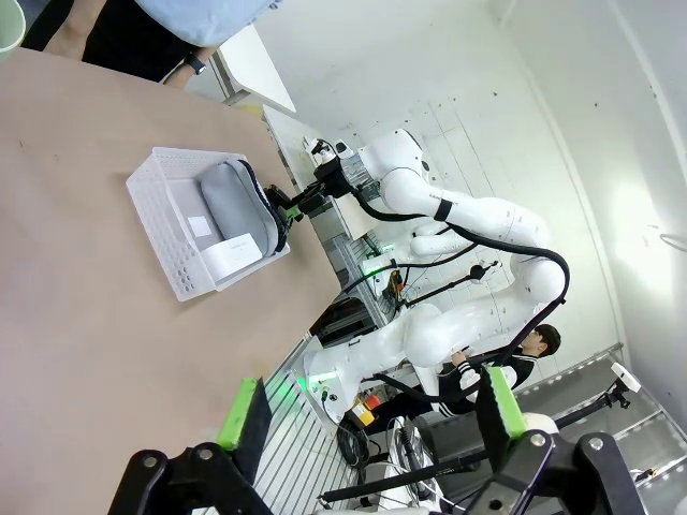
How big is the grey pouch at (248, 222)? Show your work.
Physical size ≈ 18.4 cm
Endpoints: (218, 165), (267, 256)
Size in pixels = √((267 - 218)² + (256 - 165)²) = 103 px
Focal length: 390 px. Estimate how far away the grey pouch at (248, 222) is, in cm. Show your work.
Distance from the camera = focal length · physical size / size in pixels = 390 · 18.4 / 103 = 69.7 cm
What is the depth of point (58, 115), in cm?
39.0
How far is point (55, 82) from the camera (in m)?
0.391
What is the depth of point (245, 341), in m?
0.611
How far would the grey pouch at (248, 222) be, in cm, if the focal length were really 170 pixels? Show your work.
Distance from the camera = focal length · physical size / size in pixels = 170 · 18.4 / 103 = 30.4 cm
